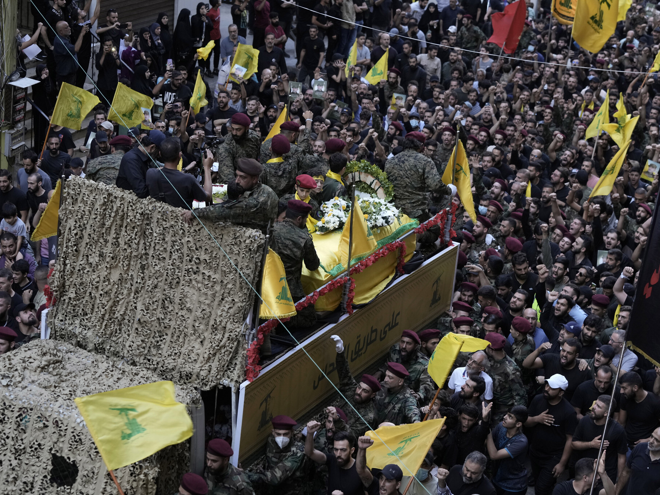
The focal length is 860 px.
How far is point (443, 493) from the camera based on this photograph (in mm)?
8630

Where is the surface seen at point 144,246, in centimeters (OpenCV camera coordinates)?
(-199, -2, 924)

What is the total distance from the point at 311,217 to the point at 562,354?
3620 mm

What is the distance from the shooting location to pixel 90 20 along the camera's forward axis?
19.0 metres

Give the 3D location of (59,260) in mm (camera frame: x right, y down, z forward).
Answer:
(-3065, 144, 9775)

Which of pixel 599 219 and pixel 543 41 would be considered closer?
pixel 599 219

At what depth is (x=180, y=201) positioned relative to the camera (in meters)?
9.35

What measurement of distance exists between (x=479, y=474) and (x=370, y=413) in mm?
1674

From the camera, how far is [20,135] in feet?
50.7

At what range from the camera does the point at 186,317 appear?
911 centimetres

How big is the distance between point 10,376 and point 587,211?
10665 millimetres

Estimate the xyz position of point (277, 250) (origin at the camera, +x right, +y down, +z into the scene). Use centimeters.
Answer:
(-58, 3, 958)

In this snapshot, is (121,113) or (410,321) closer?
(410,321)

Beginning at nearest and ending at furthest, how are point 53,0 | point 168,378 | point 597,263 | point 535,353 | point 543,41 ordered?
point 168,378 < point 535,353 < point 597,263 < point 53,0 < point 543,41

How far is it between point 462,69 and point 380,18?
457 cm

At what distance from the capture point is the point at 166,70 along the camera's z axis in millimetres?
20748

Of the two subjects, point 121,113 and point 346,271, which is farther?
point 121,113

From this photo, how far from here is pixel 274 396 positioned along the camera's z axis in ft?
30.9

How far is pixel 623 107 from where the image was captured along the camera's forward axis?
18827 mm

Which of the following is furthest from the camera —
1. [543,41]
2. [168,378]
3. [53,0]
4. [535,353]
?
[543,41]

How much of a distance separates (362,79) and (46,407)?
1517 cm

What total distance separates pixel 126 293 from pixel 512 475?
15.5 ft

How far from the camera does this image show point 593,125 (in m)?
18.7
